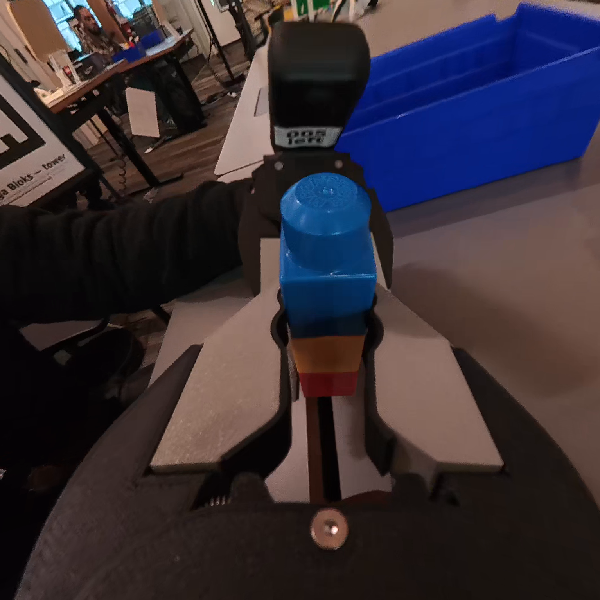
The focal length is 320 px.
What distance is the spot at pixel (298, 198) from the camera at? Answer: 3.5 in
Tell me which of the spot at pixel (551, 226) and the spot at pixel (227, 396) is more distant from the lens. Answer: the spot at pixel (551, 226)
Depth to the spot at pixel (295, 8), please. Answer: 59.2 in
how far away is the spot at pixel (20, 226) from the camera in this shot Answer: 14.8 in
